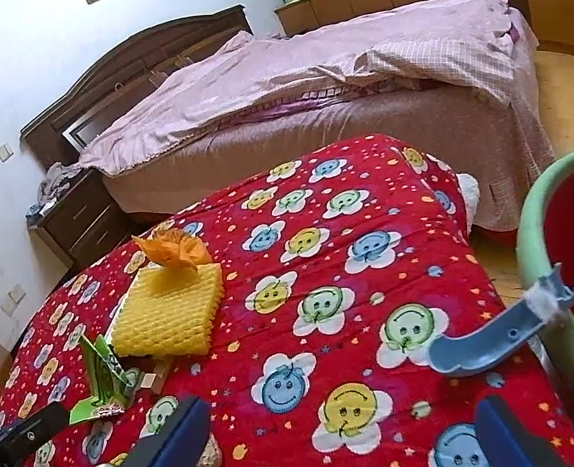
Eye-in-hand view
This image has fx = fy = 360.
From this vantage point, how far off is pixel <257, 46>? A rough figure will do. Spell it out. two thousand four hundred fifty-four millimetres
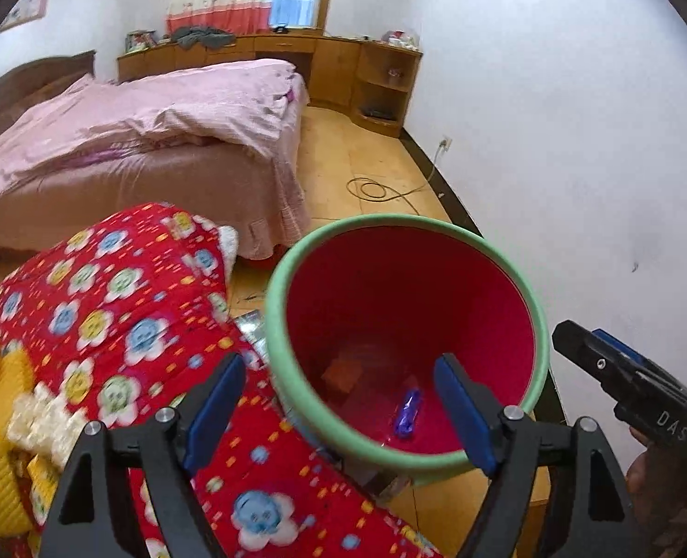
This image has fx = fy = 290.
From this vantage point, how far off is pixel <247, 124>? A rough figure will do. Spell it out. six hundred twenty-three millimetres
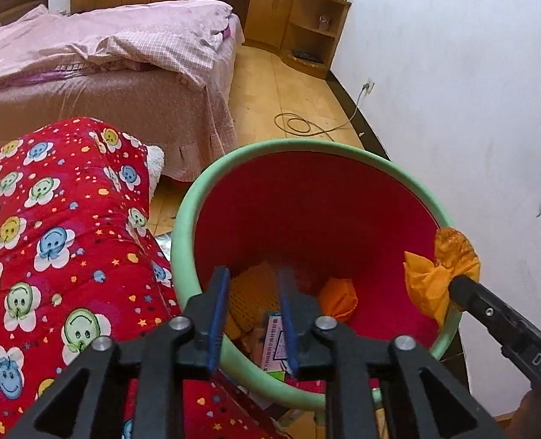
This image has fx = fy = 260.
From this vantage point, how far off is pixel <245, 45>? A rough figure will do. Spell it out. two thousand four hundred thirty-five millimetres
